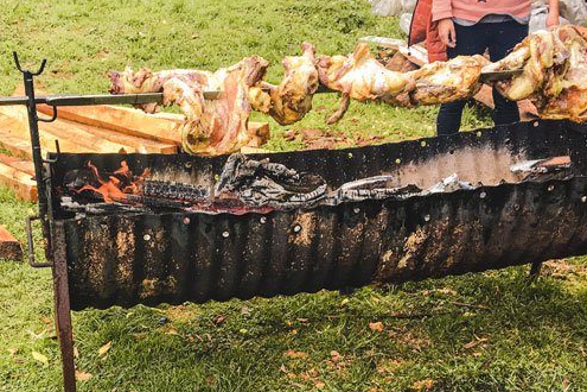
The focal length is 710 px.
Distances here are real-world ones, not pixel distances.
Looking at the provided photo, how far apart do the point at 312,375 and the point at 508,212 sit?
1.49m

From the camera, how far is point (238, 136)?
3529 millimetres

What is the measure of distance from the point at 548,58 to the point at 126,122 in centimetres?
400

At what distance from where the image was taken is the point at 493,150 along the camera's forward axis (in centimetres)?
451

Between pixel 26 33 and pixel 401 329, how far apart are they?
7744 mm

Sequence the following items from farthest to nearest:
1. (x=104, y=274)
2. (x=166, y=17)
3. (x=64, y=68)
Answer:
(x=166, y=17) > (x=64, y=68) > (x=104, y=274)

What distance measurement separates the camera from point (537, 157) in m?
4.53

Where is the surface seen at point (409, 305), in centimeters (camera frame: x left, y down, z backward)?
(-79, 75, -478)

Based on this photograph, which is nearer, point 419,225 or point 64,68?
point 419,225

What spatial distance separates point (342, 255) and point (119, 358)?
5.32 feet

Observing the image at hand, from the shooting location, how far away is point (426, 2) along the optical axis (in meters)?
5.46

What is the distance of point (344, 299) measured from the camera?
4878 millimetres

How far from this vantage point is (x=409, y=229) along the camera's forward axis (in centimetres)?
350

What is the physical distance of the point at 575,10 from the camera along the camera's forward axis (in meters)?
9.69

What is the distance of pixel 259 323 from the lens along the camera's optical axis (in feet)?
15.1

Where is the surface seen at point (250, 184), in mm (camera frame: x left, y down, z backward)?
(242, -63, -4046)

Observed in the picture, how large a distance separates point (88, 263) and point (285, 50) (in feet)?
22.7

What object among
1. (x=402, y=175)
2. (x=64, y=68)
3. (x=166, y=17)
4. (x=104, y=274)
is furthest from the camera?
(x=166, y=17)

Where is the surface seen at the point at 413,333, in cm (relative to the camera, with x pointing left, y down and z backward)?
(-77, 88, -450)

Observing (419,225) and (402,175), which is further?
(402,175)

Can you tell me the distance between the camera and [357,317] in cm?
467

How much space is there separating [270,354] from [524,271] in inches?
79.9

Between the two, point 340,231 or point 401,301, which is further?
point 401,301
